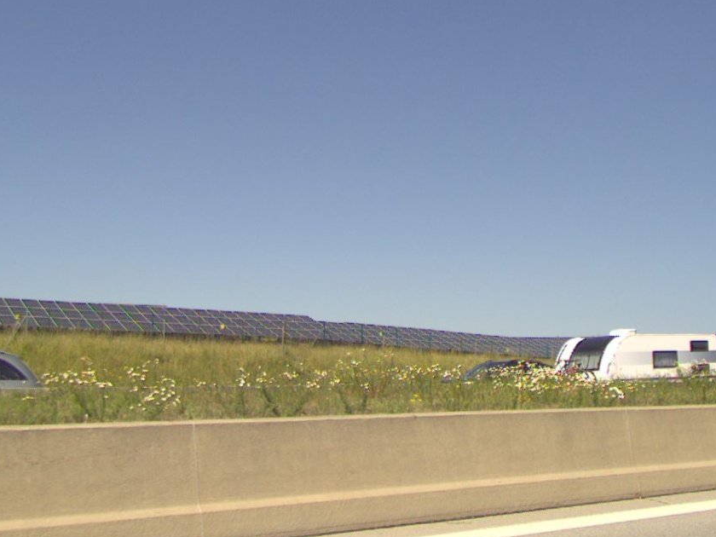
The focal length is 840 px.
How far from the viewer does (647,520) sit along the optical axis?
7.36m

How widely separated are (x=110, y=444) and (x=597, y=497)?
16.3ft

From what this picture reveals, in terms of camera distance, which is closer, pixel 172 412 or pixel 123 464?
pixel 123 464

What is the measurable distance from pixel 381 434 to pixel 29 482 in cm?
302

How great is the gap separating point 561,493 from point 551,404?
0.85m

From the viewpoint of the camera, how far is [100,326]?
31168 millimetres

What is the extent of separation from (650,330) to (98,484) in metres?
27.6

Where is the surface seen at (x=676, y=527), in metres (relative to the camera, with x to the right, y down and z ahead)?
(2.60, 2.06, 7.06)

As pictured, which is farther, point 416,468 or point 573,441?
point 573,441

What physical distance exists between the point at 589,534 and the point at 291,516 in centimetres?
236

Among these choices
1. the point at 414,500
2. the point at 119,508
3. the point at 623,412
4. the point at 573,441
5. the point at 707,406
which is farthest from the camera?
the point at 707,406

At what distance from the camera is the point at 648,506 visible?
8.02 meters

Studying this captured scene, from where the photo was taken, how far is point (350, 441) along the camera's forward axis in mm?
7038

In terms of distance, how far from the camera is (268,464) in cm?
654

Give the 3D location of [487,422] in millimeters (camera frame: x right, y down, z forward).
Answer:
(1211, 1404, 7991)

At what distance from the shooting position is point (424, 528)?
6742mm

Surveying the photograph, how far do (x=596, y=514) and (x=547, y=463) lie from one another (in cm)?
89

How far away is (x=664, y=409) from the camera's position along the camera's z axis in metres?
9.58

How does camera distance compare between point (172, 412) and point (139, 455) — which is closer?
point (139, 455)

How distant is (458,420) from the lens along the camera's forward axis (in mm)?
7808

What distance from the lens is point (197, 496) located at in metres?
6.12

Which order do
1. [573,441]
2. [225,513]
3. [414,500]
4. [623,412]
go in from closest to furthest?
[225,513] → [414,500] → [573,441] → [623,412]

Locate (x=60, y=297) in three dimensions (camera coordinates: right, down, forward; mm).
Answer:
(-19040, 1710, 52188)
